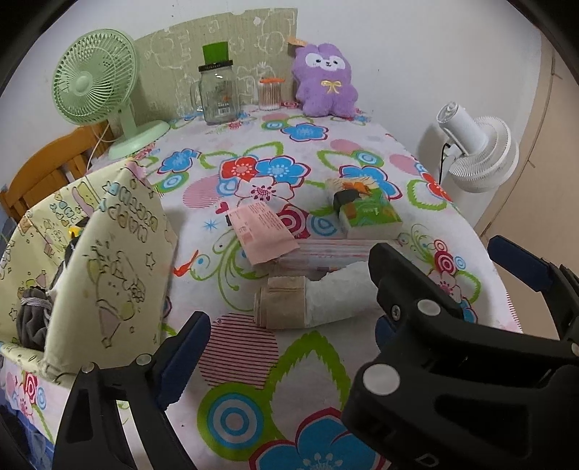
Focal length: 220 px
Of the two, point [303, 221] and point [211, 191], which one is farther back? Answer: point [211, 191]
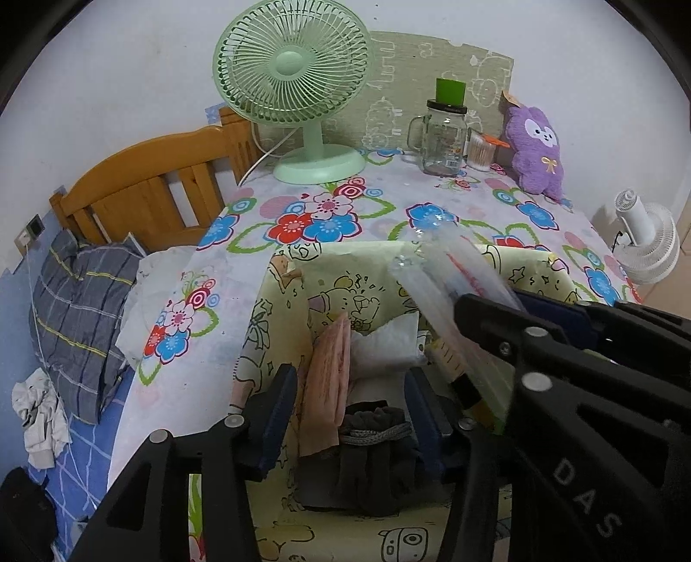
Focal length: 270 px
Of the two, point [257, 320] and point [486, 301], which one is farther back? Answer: point [257, 320]
